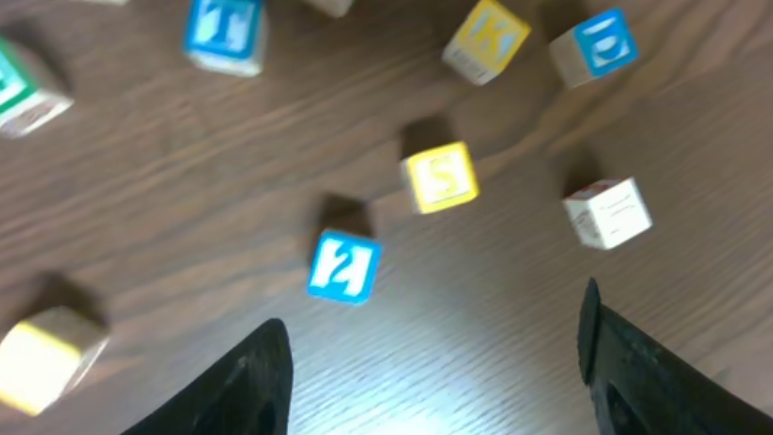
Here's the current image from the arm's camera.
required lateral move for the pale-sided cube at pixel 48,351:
left
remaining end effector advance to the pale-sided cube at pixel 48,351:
83 millimetres
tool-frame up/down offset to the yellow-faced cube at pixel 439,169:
down: 21 millimetres
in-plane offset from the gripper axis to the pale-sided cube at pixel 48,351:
left: 167 millimetres / down: 81 millimetres
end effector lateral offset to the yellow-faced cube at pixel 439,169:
right: 5 millimetres
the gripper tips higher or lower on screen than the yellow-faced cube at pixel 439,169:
lower
